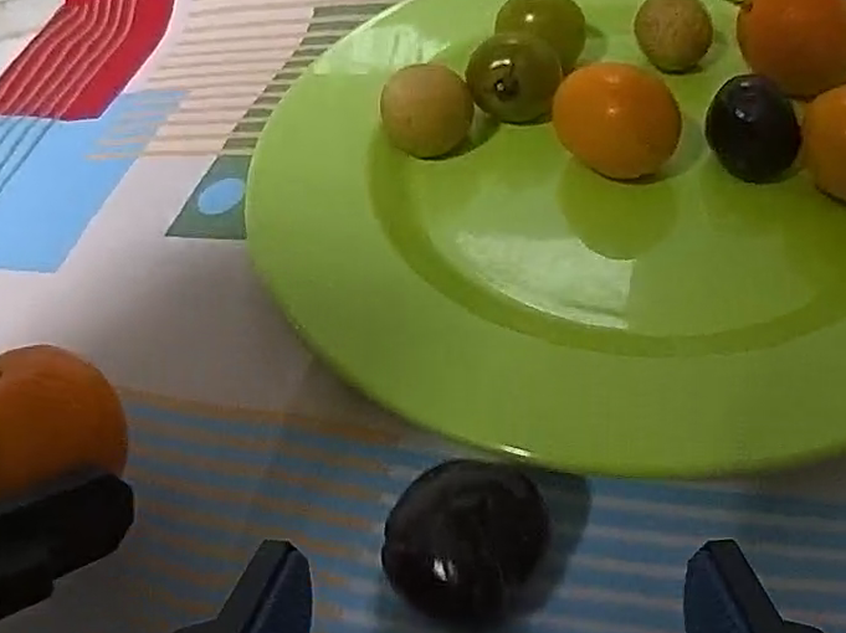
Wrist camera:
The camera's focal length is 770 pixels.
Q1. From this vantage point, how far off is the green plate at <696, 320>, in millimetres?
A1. 172 millimetres

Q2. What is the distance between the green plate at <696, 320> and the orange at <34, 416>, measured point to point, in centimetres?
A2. 14.2 centimetres

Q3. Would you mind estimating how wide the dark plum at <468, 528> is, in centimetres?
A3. 2.7 centimetres

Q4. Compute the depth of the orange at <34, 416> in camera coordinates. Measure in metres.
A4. 0.123 metres

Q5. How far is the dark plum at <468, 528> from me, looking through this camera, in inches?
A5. 5.0 inches

